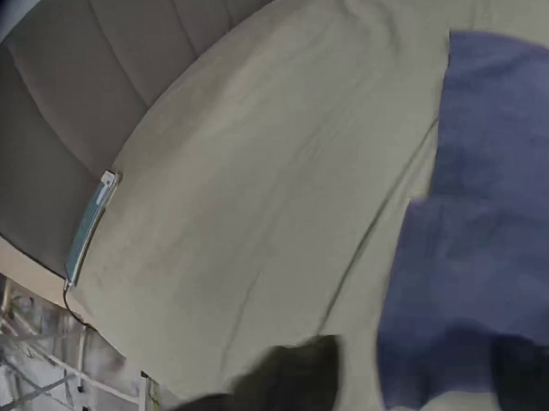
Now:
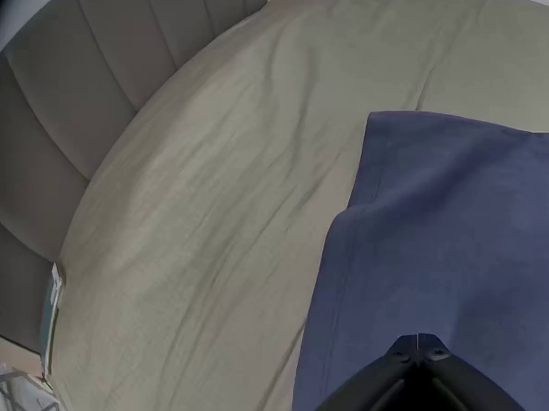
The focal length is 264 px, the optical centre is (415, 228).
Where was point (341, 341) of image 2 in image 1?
[467, 130]
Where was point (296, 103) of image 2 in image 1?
[383, 26]
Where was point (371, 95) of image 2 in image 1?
[443, 24]
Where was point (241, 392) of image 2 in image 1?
[379, 173]
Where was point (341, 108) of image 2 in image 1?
[423, 29]
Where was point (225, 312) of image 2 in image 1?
[359, 124]
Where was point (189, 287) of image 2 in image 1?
[315, 118]
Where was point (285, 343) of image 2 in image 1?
[421, 135]
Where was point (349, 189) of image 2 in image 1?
[448, 64]
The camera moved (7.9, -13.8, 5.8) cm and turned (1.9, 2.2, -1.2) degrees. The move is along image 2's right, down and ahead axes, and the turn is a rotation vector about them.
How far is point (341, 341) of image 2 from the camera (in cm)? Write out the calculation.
Match in image 1: (467, 130)
Lens distortion: too large to triangulate
Depth ≈ 14.4 cm
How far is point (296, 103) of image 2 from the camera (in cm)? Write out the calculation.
Match in image 1: (383, 26)
Lens distortion: too large to triangulate
Depth ≈ 24.7 cm
